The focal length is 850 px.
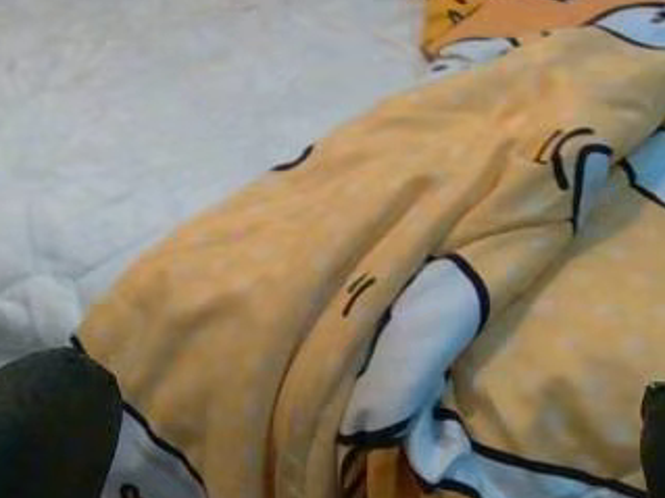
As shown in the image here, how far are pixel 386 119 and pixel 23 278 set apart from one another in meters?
0.27

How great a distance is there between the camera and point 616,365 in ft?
1.35

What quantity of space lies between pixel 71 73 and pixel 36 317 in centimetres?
42.6

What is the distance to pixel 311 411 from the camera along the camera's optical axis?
1.485 feet

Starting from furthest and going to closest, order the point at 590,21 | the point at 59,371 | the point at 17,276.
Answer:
the point at 590,21, the point at 17,276, the point at 59,371

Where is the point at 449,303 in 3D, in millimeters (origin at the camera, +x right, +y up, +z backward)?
(60, -29, -438)

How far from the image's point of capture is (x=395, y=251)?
46.2 centimetres

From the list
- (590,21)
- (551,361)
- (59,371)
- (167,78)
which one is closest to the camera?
(59,371)

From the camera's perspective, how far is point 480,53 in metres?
0.70

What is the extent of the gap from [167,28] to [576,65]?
2.046 ft

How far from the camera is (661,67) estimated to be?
0.55 metres

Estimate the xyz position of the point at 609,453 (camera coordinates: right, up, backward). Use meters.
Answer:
(0.133, -0.098, -0.402)

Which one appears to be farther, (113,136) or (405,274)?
(113,136)

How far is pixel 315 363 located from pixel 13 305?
0.25 metres

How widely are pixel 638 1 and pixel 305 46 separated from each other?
12.87 inches

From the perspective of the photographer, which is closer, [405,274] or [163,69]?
[405,274]

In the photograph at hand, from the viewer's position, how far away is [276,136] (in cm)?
69.0

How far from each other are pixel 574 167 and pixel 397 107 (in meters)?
0.14

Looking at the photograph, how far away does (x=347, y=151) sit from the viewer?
547mm

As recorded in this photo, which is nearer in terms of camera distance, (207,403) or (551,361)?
(551,361)

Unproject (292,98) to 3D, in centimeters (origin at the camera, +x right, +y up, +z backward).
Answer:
(-3.5, 12.9, -76.0)

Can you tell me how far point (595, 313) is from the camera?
43.2 centimetres

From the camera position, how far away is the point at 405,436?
0.42 meters
